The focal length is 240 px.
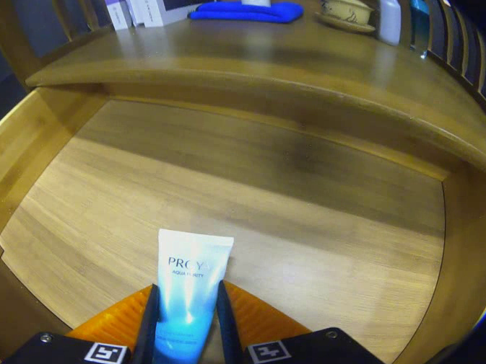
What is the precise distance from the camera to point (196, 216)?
0.203 m

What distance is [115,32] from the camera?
0.824ft

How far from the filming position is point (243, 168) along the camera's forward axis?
0.777 feet

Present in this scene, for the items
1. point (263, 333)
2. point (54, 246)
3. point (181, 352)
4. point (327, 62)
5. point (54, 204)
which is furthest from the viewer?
point (54, 204)

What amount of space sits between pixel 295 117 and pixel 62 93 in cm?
29.1

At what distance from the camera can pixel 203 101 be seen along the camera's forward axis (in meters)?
0.275

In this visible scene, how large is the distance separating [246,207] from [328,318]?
5.31 inches

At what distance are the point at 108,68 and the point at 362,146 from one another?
0.893 ft

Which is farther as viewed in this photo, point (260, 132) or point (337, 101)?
point (260, 132)

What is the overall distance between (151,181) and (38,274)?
0.167m

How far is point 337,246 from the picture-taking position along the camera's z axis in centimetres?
18.9

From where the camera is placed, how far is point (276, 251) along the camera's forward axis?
187mm

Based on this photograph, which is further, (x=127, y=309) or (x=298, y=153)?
(x=298, y=153)

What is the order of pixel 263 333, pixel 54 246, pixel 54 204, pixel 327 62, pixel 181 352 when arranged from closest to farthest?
pixel 263 333
pixel 181 352
pixel 327 62
pixel 54 246
pixel 54 204

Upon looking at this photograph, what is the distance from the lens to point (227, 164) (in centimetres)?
23.9

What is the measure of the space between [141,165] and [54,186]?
4.55 inches

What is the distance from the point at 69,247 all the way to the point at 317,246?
0.748 ft

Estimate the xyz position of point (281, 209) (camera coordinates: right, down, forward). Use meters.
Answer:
(0.035, 0.028, 0.210)

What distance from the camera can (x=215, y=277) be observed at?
0.131m

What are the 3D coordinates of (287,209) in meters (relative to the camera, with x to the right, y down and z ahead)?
(0.041, 0.028, 0.210)

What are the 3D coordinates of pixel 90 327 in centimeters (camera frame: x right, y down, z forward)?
(-6.0, 7.3, 6.7)

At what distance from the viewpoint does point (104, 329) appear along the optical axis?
6.9 cm

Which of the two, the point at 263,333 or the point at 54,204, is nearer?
the point at 263,333
